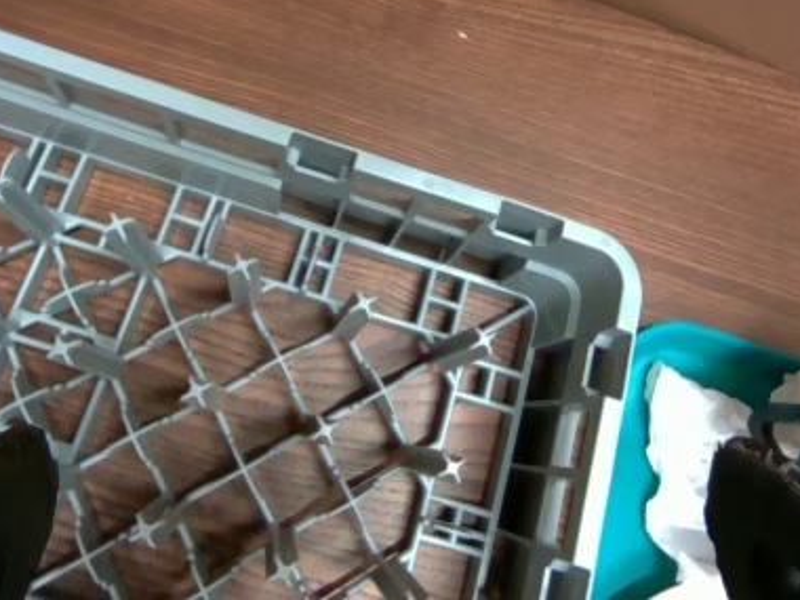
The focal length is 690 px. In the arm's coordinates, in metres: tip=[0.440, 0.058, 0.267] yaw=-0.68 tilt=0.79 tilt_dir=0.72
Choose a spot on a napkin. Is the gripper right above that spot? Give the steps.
Napkin: pixel (687, 451)
Going straight down, the gripper lands at: (289, 451)
Error right in the picture ≈ 0.213 m
Error up in the picture ≈ 0.002 m
Picture right, in the arm's axes = (cos(yaw), sin(yaw)) = (cos(-0.68), sin(-0.68)) = (0.778, -0.629)
Picture up, in the arm's axes = (-sin(yaw), cos(yaw)) = (0.629, 0.778)
Move = error right · picture right + error up · picture up = 0.213 · (0.778, -0.629) + 0.002 · (0.629, 0.778) = (0.167, -0.132) m
Goal = tip + move = (0.440, 0.058) + (0.167, -0.132) = (0.607, -0.074) m
Length of the move = √(0.167² + (-0.132)²) = 0.213 m
Lined up (within 0.02 m)? 0.213 ≥ 0.02, so no
